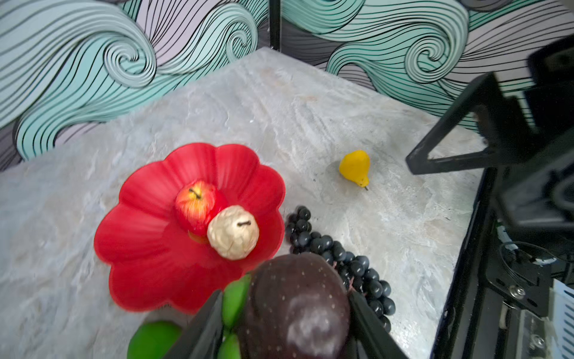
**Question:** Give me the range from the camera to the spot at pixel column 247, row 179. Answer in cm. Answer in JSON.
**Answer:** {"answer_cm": 35.3}

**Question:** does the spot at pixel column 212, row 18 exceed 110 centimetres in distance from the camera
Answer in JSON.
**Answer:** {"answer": false}

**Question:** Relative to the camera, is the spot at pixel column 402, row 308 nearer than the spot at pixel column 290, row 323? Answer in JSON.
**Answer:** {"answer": false}

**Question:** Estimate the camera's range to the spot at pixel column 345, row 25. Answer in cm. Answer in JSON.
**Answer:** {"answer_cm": 58.3}

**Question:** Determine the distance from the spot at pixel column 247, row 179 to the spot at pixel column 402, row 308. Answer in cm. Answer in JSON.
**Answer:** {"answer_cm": 28.4}

